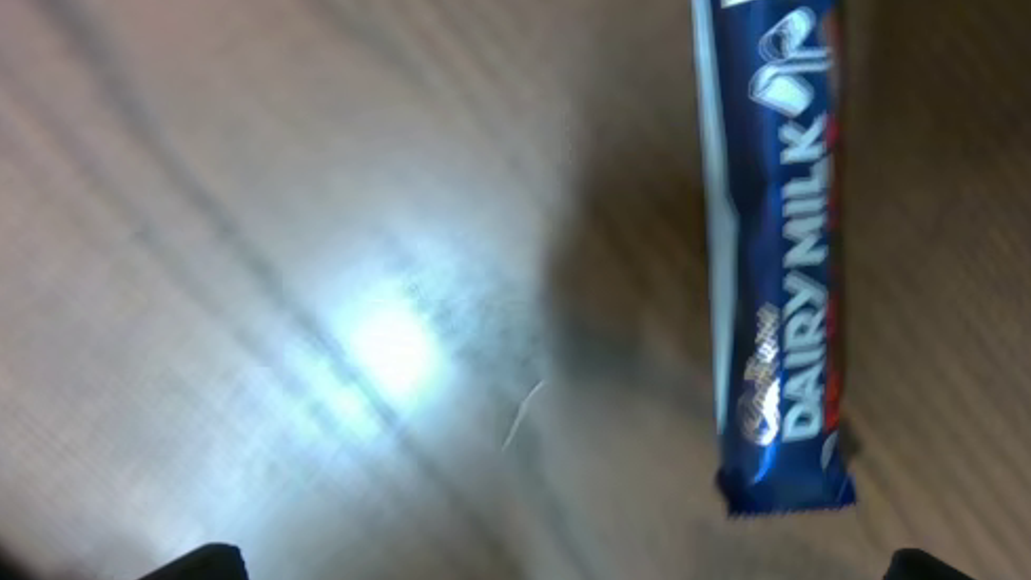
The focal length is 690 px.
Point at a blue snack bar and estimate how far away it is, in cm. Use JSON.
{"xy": [766, 3], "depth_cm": 14.1}
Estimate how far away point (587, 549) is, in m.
0.202
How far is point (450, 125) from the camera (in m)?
0.175
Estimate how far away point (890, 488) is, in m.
0.191
